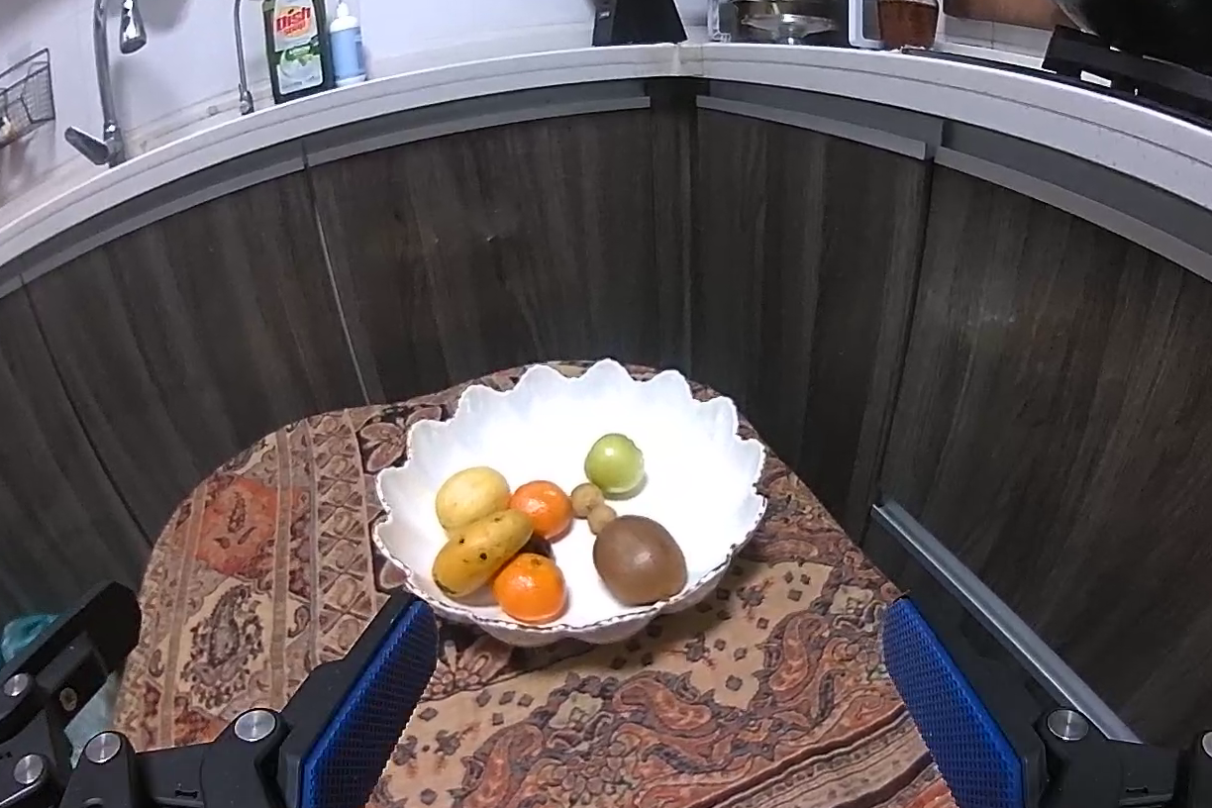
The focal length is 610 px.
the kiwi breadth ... 0.053 m
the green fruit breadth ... 0.047 m
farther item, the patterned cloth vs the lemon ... the lemon
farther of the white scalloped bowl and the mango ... the white scalloped bowl
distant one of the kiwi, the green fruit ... the green fruit
